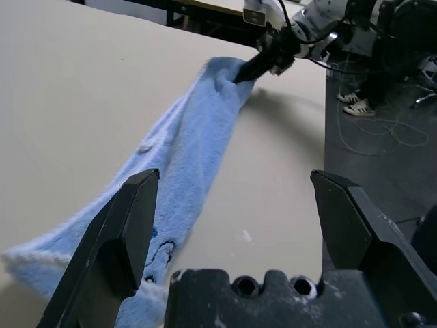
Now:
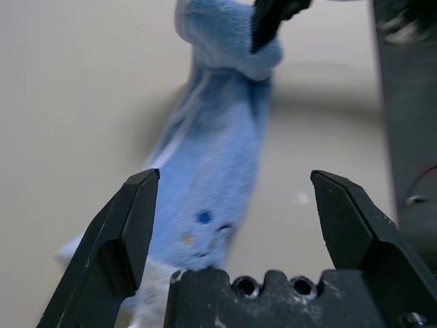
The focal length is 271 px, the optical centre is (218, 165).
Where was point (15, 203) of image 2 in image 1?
[0, 183]
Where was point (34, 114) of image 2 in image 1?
[27, 108]
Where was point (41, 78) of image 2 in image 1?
[37, 78]
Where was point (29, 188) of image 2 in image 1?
[16, 172]
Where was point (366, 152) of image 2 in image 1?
hidden
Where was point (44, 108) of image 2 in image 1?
[38, 105]
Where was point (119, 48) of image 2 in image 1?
[115, 66]
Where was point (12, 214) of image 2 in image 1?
out of view
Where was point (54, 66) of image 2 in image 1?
[50, 70]
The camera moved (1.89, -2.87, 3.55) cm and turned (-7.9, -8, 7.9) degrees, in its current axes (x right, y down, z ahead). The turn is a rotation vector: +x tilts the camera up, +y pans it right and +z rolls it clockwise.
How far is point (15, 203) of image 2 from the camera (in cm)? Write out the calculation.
Match in image 1: (0, 183)
Lens distortion: small
Corrected for the turn = (0, 183) rotated by (7.9, 8, -7.9) degrees = (59, 170)
Disparity in x = 59 - 15 = 44 px
Pixels from centre = 59 - 218 = -159 px
Depth = (focal length * move right - pixels from centre * move ahead) / disparity = (271 * 1.89 - (-159) * 3.55) / 44 = (512.19 - (-564.45)) / 44 = 1076.64 / 44 = 24.5 cm
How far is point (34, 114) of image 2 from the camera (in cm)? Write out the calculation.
Match in image 1: (27, 108)
Lens distortion: small
Corrected for the turn = (27, 108) rotated by (7.9, 8, -7.9) degrees = (66, 98)
Disparity in x = 66 - 34 = 32 px
Pixels from centre = 66 - 218 = -152 px
Depth = (focal length * move right - pixels from centre * move ahead) / disparity = (271 * 1.89 - (-152) * 3.55) / 32 = (512.19 - (-539.6)) / 32 = 1051.79 / 32 = 32.9 cm
